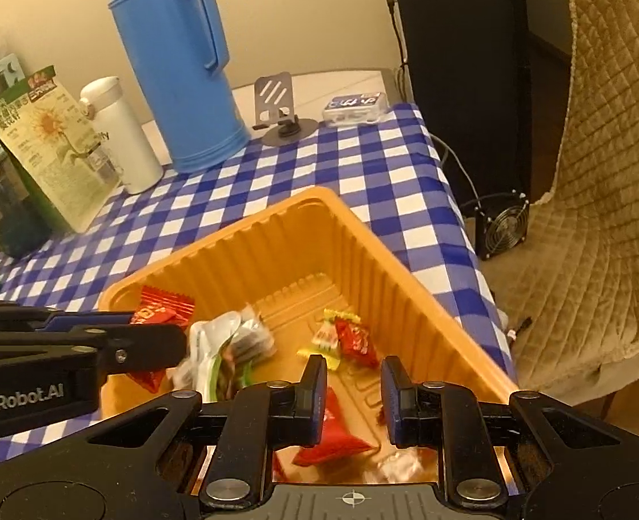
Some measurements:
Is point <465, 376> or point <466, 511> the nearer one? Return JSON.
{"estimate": "point <466, 511>"}
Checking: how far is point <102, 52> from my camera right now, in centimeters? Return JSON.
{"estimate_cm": 118.1}
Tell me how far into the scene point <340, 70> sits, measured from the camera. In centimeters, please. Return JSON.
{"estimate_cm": 81.4}
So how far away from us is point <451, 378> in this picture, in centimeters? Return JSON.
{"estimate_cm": 21.8}
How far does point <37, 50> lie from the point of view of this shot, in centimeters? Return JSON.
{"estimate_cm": 114.9}
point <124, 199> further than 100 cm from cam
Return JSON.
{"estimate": false}
